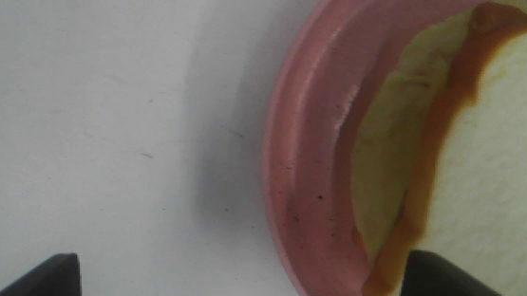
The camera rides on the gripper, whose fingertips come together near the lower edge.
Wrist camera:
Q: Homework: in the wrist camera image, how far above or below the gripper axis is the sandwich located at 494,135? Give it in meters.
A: up by 0.015
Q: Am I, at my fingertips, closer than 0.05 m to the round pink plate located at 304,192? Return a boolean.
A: False
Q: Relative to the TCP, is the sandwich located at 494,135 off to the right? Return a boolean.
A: True
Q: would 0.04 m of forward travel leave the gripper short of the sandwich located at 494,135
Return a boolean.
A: True
